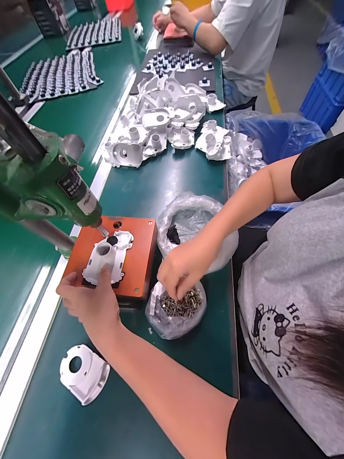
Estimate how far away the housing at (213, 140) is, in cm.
53.0
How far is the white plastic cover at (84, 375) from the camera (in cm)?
29.4
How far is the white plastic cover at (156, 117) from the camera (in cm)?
55.7
